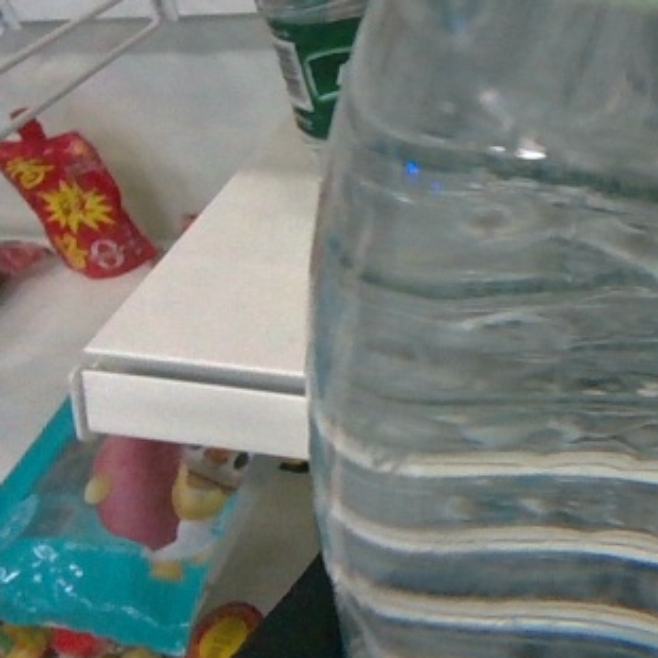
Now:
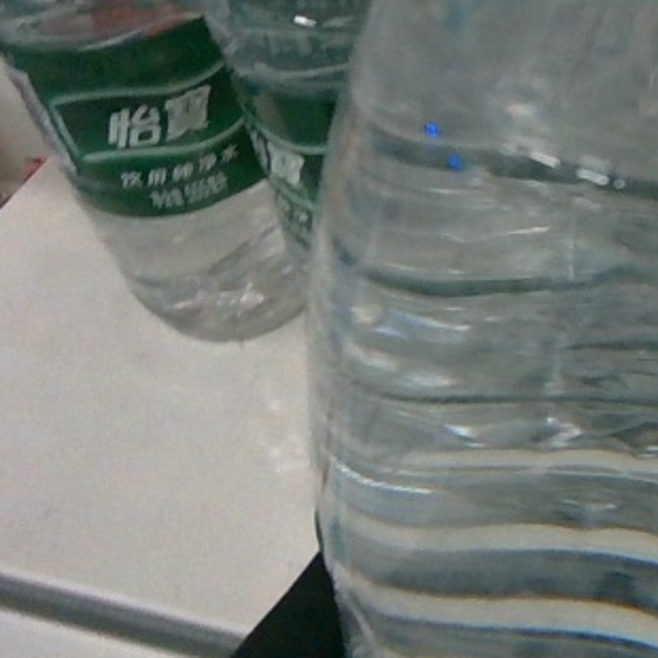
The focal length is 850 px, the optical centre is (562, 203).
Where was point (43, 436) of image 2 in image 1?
[279, 306]
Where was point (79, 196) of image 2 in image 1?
[312, 132]
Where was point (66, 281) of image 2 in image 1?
[278, 224]
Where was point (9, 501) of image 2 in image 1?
[264, 340]
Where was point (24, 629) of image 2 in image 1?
[284, 406]
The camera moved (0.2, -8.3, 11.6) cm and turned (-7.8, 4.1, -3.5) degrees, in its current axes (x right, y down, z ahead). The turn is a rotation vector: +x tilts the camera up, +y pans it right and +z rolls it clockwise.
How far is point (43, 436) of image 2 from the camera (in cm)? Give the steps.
Same point in image 1: (279, 306)
Lens distortion: small
With the camera's turn undone = (279, 306) rotated by (7.8, -4.1, 3.5) degrees = (209, 171)
Disparity in y = 171 - 436 = -265 px
Pixels from centre = 171 - 203 = -32 px
Depth = (focal length · move down - pixels from centre · move ahead) / disparity = (850 · (-8.3) - (-32) · 11.6) / (-265) = (-7055 - (-371.2)) / (-265) = -6683.8 / (-265) = 25.2 cm
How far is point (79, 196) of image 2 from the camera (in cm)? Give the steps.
Same point in image 1: (312, 132)
Lens distortion: small
With the camera's turn undone = (312, 132) rotated by (7.8, -4.1, 3.5) degrees = (247, -8)
Disparity in y = -8 - 196 = -204 px
Pixels from centre = -8 - 203 = -211 px
Depth = (focal length · move down - pixels from centre · move ahead) / disparity = (850 · (-8.3) - (-211) · 11.6) / (-204) = (-7055 - (-2447.6)) / (-204) = -4607.4 / (-204) = 22.6 cm
